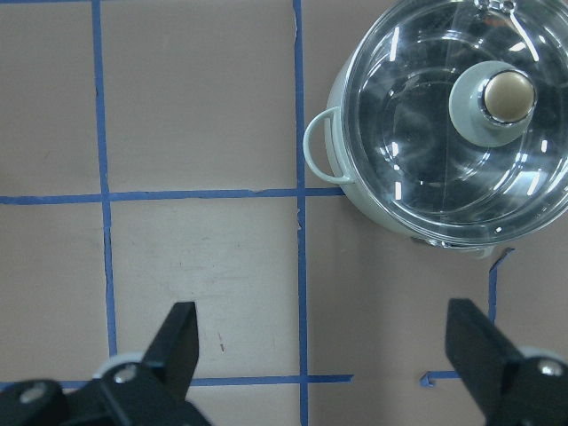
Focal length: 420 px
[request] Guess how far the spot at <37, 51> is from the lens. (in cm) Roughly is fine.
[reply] Looks like 49 cm.
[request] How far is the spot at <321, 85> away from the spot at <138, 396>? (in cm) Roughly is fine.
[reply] Somewhere around 46 cm.
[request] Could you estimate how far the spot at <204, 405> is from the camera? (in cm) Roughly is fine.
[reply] 53 cm, roughly.
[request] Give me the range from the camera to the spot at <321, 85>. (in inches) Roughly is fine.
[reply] It's 20 in away.
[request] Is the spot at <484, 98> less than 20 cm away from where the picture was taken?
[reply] No
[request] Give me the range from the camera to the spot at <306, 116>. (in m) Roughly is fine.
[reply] I'd say 0.50 m.
